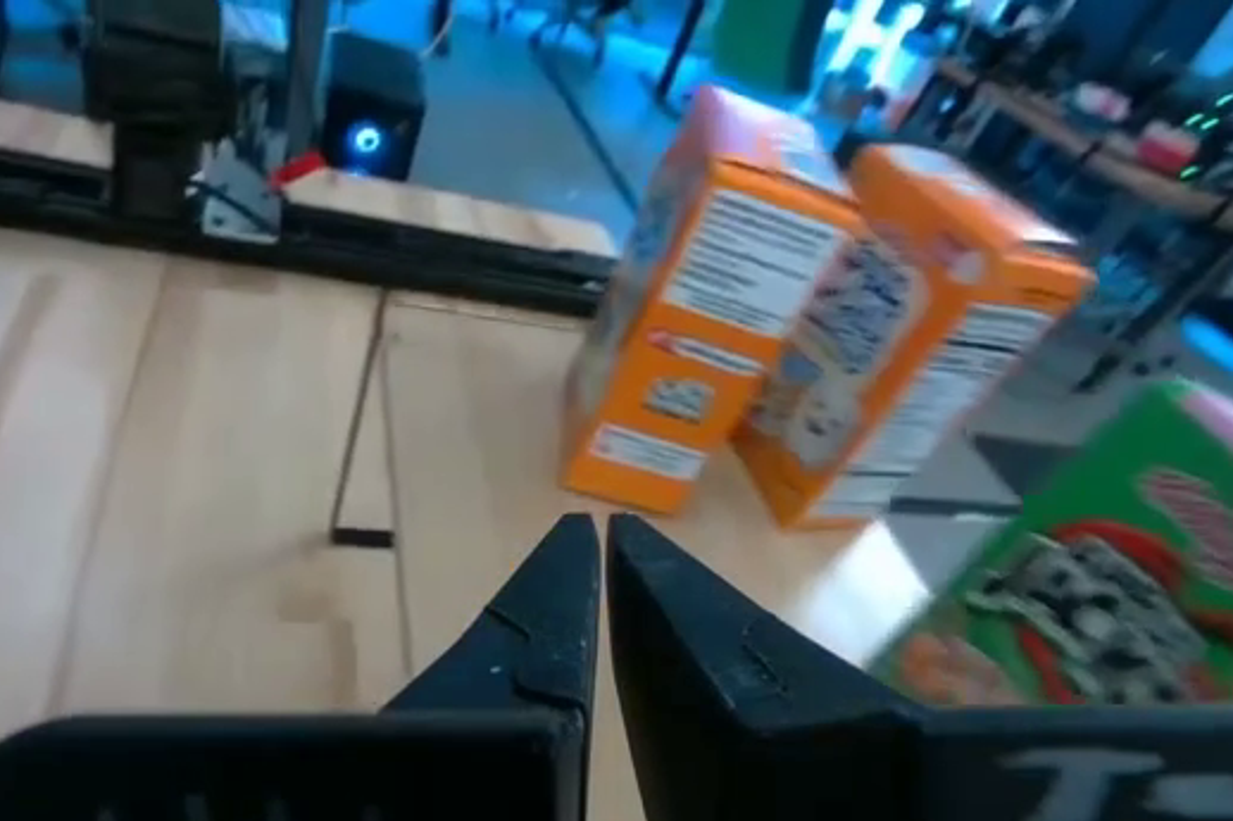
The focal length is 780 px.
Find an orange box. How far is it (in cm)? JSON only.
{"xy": [750, 224], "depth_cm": 20.1}
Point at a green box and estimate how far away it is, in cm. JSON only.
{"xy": [1127, 603], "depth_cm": 17.2}
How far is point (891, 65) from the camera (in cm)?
408.2
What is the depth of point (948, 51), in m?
3.519
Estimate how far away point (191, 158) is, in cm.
51.7
